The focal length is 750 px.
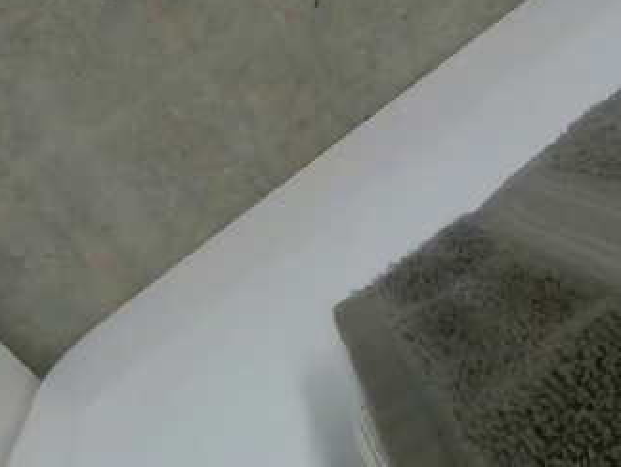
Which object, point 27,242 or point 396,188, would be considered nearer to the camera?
point 396,188

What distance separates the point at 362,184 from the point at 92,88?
0.752 feet

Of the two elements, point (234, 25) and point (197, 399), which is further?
point (234, 25)

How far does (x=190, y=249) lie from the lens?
24.84 inches

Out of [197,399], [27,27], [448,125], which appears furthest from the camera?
[27,27]

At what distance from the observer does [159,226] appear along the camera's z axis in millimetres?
623

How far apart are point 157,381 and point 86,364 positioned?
0.132m

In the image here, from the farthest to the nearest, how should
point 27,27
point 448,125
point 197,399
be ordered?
1. point 27,27
2. point 448,125
3. point 197,399

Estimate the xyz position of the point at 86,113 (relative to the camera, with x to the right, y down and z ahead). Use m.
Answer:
(-0.168, -0.092, 0.590)

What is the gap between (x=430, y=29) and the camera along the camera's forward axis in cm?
60.5

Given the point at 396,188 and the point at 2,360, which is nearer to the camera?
the point at 396,188

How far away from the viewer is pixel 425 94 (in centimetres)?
56.9

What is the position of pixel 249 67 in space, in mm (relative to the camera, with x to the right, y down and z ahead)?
(-47, -131, 595)

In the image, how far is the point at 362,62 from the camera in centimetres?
60.5

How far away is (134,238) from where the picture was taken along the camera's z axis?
623 mm

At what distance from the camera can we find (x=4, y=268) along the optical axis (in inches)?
24.26

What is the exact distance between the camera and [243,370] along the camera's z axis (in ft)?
1.307

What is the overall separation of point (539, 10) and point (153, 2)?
0.967 feet

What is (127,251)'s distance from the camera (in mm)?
625

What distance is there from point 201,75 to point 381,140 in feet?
0.504

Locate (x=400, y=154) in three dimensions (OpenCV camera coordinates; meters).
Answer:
(0.060, -0.053, 0.496)

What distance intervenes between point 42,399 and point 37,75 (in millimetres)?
236

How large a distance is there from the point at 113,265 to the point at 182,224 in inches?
2.45
